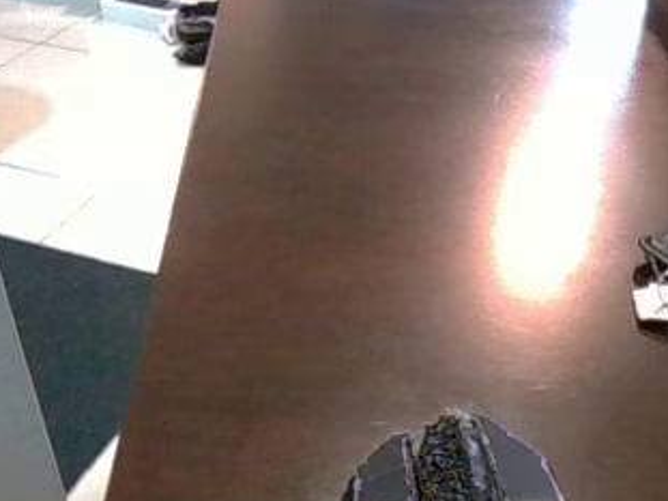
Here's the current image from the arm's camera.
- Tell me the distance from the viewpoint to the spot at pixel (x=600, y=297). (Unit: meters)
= 0.324
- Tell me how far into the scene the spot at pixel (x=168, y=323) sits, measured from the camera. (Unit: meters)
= 0.311
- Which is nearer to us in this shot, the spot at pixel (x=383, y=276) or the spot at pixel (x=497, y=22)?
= spot at pixel (x=383, y=276)
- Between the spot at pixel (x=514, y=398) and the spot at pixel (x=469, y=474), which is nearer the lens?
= spot at pixel (x=469, y=474)
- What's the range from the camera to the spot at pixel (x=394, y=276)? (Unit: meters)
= 0.335
